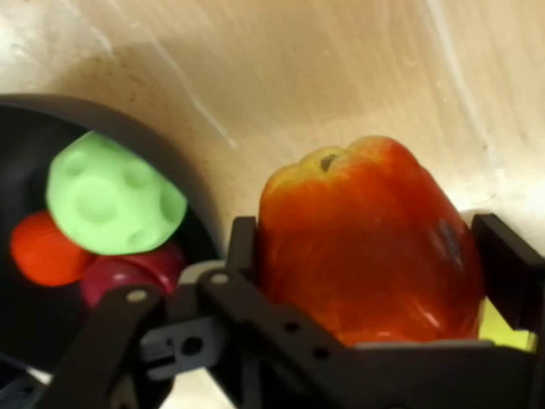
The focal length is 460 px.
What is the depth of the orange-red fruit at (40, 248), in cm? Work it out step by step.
Actual size ~ 4.4 cm
Opposite edges: (16, 225), (76, 281)
Apparent size = sqrt((76 - 16)**2 + (281 - 225)**2) = 82 px
Depth = focal length * actual size / apparent size = 460 * 4.4 / 82 = 24.7 cm
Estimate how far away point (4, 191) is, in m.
0.26
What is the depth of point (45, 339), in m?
0.27
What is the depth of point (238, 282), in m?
0.11
